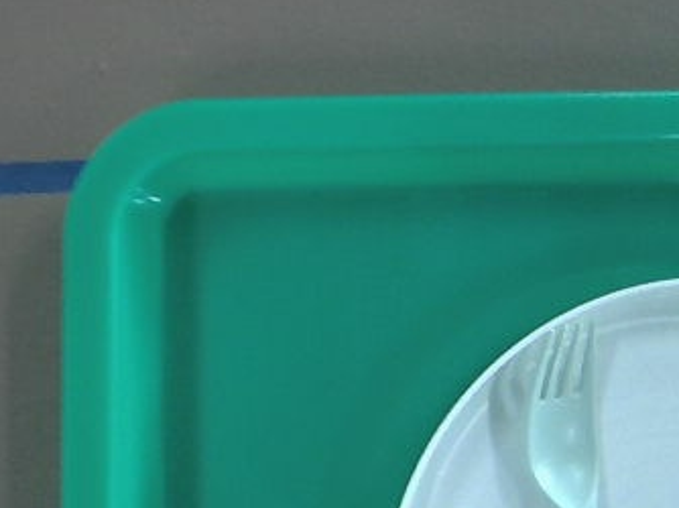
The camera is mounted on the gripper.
From where the picture was taken, pixel (423, 344) is about 12 in away.
The camera is separated from pixel (368, 200) by 11 in.
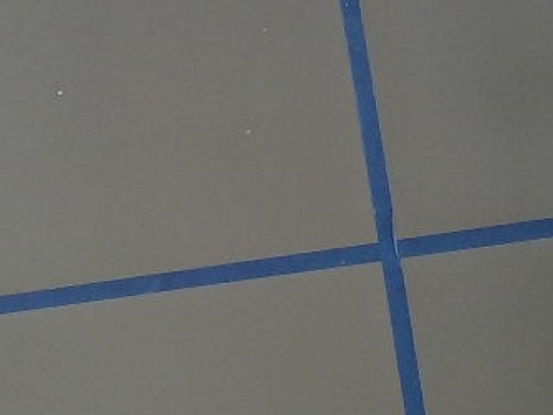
From where the picture was taken, pixel (550, 366) is about 15 in away.
The camera is separated from pixel (391, 186) by 16 in.
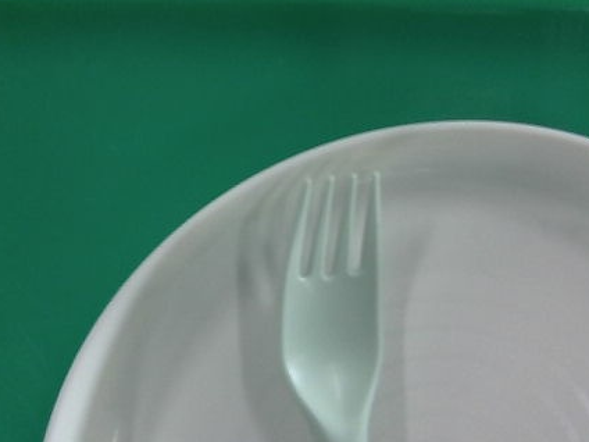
From where the picture was taken, pixel (285, 45) is about 6 in away.
The camera is separated from pixel (521, 323) by 6 in.
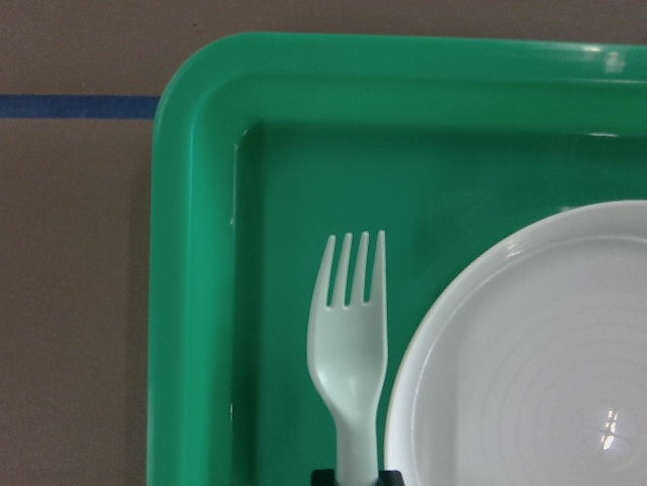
From where the picture was taken, pixel (321, 59) is about 6 in away.
The camera is separated from pixel (489, 345) by 7 in.
